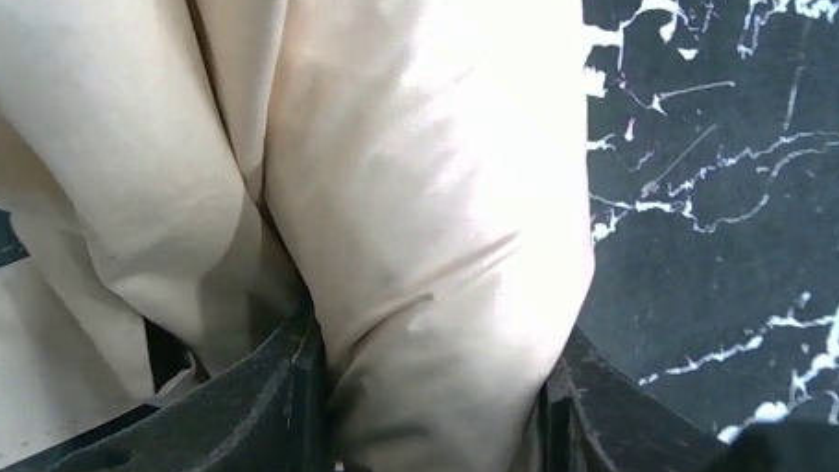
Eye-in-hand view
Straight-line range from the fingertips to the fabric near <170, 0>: 7.5 centimeters.
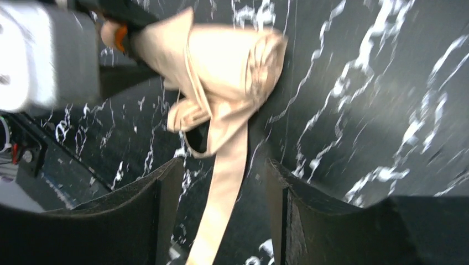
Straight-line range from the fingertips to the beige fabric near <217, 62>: 8.0 centimeters.
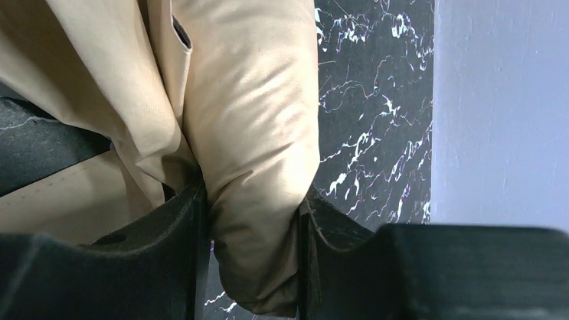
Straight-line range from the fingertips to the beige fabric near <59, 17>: 9.5 centimeters.
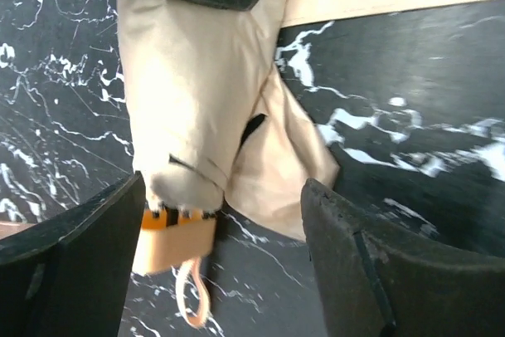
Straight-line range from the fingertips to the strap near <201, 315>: 11.7 centimeters.
